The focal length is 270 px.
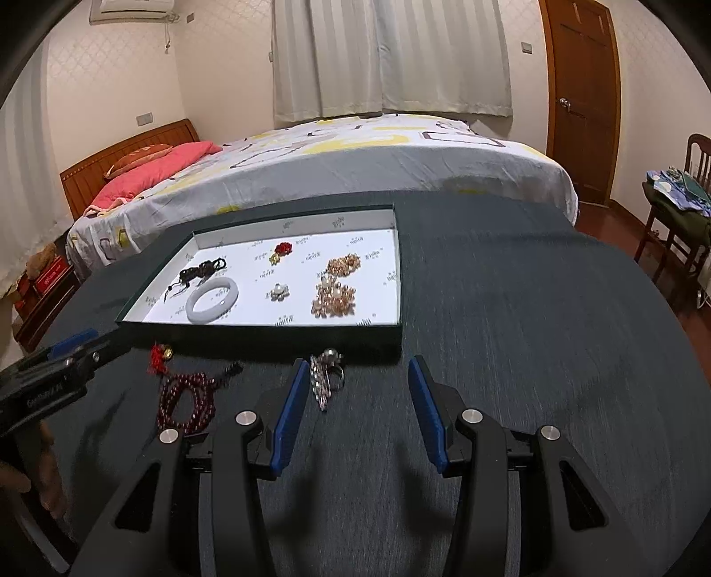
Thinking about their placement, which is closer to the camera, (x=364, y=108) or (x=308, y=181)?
(x=308, y=181)

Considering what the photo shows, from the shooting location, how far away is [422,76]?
1.284 metres

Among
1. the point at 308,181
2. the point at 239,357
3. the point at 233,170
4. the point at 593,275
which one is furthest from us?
the point at 233,170

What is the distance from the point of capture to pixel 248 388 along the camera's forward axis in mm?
193

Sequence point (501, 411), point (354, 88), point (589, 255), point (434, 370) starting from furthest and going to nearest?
point (354, 88) > point (589, 255) > point (434, 370) > point (501, 411)

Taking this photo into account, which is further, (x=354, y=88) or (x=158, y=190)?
(x=354, y=88)

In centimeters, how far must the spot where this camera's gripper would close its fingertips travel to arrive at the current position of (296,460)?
8.1

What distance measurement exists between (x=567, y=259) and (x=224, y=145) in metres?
2.358

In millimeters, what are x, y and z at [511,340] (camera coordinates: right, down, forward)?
(124, 35, 196)

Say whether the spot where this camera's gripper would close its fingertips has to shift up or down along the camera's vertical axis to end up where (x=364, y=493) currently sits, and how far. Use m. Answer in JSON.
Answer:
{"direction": "down", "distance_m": 0.077}

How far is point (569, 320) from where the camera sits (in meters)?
0.199

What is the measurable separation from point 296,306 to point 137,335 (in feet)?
0.652

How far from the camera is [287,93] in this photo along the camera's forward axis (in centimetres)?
146.9

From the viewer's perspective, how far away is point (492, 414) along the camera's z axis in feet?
0.505

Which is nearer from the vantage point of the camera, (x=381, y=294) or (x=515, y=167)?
(x=381, y=294)

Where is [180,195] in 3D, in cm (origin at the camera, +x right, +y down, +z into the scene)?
(-51.2, -29.2, 61.5)

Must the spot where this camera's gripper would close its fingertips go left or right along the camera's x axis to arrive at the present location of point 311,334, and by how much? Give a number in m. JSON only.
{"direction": "left", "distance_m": 0.036}

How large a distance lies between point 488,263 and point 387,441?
217 mm

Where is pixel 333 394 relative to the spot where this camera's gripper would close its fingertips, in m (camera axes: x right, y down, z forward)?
(-0.019, 0.032, 0.055)

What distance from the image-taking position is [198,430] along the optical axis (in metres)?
0.162

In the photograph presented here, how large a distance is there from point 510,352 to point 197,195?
768 mm

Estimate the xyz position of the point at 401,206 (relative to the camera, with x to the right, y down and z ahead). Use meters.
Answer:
(0.070, -0.156, 0.442)

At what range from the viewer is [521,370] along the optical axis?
17.4 centimetres

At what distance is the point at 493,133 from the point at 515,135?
184mm

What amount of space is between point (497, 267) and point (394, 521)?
0.840ft

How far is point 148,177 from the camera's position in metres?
0.950

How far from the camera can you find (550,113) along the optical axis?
1283 mm
